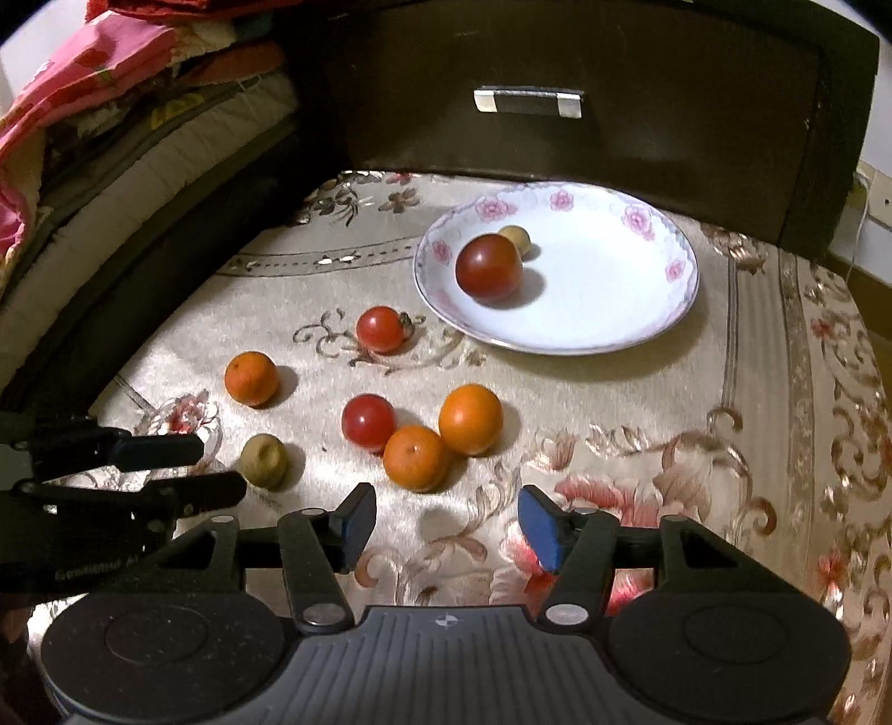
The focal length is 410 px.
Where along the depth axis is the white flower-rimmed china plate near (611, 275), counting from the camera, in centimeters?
About 25.0 centimeters from the camera.
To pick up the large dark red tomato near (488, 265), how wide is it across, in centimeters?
The large dark red tomato near (488, 265): about 3.9 centimeters.
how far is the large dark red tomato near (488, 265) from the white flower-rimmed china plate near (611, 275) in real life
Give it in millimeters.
The distance is about 88 millimeters.
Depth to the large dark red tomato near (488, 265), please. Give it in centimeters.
The large dark red tomato near (488, 265) sits about 22.8 centimeters away.
